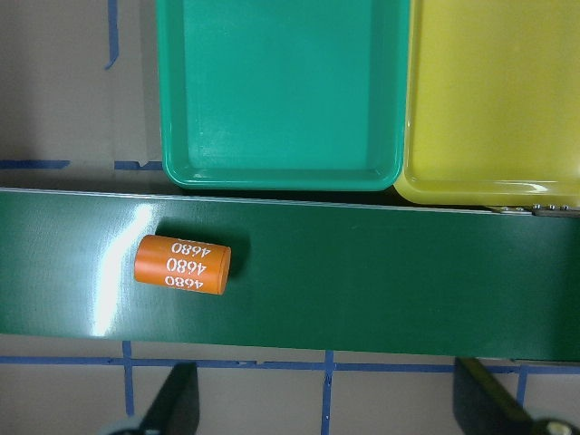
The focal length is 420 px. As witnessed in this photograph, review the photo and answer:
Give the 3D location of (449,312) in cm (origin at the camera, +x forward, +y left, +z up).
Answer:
(42.1, -15.7, -9.5)

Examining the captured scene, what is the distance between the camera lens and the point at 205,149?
1.525 feet

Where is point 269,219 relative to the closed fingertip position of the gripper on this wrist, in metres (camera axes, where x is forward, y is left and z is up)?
(0.250, 0.033, 0.056)

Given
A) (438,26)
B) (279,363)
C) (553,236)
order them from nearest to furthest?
(553,236) < (438,26) < (279,363)

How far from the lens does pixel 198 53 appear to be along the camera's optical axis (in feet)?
1.466

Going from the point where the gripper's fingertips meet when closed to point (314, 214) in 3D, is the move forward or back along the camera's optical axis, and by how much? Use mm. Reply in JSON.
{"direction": "forward", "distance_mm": 248}

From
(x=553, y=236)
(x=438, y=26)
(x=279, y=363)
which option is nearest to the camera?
(x=553, y=236)

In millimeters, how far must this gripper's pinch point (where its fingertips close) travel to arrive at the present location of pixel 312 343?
278

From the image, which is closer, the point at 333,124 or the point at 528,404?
the point at 333,124

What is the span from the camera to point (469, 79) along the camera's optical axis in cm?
45.0

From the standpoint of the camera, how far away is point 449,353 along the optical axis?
42.8cm

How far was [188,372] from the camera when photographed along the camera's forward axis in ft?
0.446

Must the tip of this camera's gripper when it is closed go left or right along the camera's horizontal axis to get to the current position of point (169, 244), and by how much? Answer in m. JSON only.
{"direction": "left", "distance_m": 0.127}

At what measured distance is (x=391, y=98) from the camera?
43.4 centimetres

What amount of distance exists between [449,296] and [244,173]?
247 millimetres

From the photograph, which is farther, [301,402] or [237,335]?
[301,402]

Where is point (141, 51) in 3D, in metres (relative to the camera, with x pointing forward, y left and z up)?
(0.449, 0.160, 0.178)

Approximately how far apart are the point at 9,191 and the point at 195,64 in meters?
0.223

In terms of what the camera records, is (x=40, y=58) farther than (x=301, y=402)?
No

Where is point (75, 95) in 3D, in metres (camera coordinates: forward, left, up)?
(0.457, 0.235, 0.133)

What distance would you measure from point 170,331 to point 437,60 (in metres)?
0.398

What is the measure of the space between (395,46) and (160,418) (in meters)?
0.408

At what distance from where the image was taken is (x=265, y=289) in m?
0.422

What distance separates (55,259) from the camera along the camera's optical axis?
0.419 meters

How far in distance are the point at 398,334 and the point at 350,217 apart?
131mm

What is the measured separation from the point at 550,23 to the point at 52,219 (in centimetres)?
54.7

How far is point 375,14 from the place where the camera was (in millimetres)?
436
